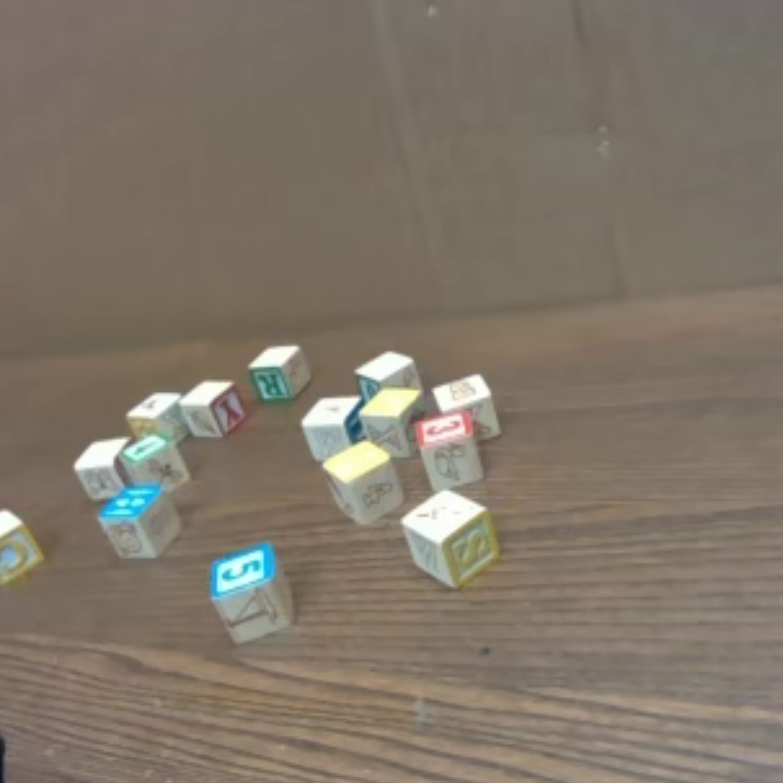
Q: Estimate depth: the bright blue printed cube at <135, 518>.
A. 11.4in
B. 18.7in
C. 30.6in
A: B
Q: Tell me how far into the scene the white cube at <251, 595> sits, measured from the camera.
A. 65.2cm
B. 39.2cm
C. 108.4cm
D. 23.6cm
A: B
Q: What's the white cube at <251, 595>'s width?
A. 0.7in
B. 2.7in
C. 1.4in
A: C
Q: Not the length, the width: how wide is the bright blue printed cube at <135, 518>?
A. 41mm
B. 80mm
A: A
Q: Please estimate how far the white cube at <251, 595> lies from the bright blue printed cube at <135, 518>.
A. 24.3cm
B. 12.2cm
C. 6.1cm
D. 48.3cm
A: B
